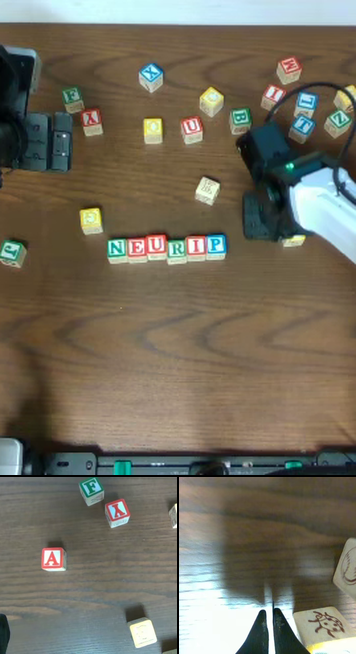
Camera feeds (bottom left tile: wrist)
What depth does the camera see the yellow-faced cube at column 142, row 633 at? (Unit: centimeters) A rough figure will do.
27 cm
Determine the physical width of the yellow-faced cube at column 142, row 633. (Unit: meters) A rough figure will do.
0.03 m
